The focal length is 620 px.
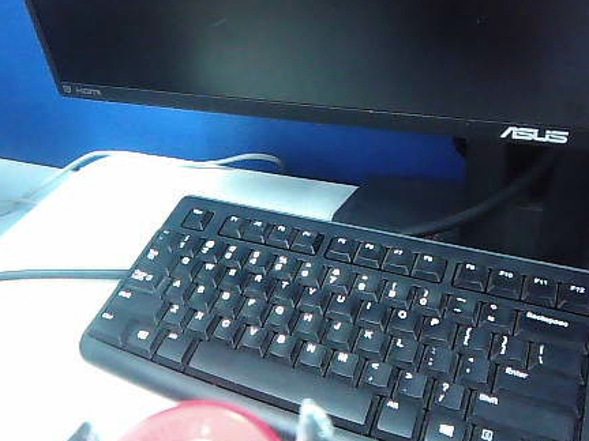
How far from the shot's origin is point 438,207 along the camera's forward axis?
46.7cm

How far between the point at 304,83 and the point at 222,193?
0.21m

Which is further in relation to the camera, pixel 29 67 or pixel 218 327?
pixel 29 67

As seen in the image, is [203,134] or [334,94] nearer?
[334,94]

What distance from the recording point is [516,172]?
0.37 m

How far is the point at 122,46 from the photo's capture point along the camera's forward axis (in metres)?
0.37

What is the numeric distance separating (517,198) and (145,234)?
0.28m

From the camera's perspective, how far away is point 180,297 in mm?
401

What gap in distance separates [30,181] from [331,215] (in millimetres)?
339

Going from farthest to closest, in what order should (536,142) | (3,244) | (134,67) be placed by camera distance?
(3,244) > (134,67) > (536,142)

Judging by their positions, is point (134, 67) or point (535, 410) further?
point (134, 67)

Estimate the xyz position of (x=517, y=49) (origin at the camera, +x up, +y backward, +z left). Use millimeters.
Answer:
(78, -288, -102)

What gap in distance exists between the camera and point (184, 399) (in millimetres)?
364

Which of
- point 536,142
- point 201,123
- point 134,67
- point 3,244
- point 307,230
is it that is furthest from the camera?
point 201,123

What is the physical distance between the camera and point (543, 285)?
0.37 metres

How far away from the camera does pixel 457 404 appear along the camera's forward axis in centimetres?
32.8

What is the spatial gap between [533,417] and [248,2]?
25.3cm

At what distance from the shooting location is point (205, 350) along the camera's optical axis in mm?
371

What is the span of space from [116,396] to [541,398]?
237 mm

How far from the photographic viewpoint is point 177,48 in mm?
352

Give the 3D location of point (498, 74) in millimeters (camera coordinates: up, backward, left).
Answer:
(70, -298, -96)

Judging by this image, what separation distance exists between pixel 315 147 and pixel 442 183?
0.11 metres

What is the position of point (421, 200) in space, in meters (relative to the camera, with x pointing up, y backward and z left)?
(0.015, -0.478, -0.097)
